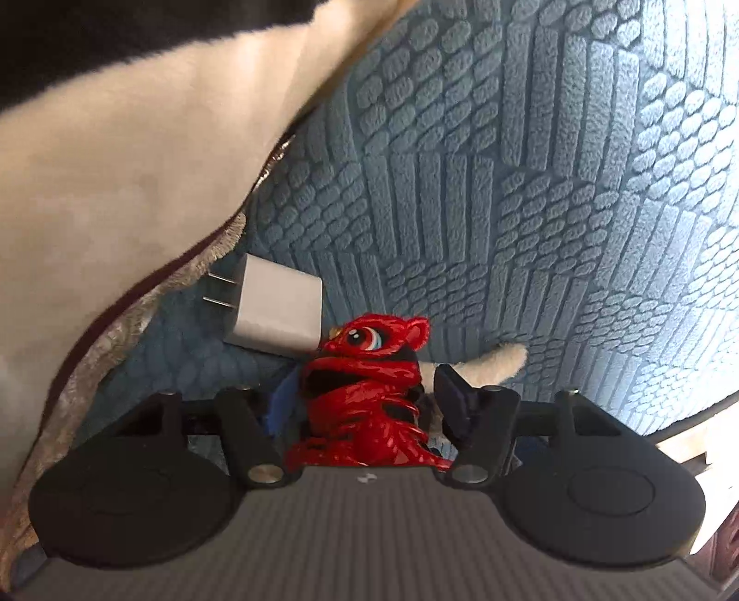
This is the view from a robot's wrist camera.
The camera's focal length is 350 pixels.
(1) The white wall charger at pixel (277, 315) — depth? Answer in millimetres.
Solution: It's about 159 mm away.
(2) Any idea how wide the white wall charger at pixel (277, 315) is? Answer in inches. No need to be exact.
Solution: Just about 2 in.
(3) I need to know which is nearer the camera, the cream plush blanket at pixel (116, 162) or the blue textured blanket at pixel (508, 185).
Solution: The cream plush blanket is nearer.
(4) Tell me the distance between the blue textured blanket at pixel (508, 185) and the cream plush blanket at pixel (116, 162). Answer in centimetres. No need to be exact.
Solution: Around 14 cm.
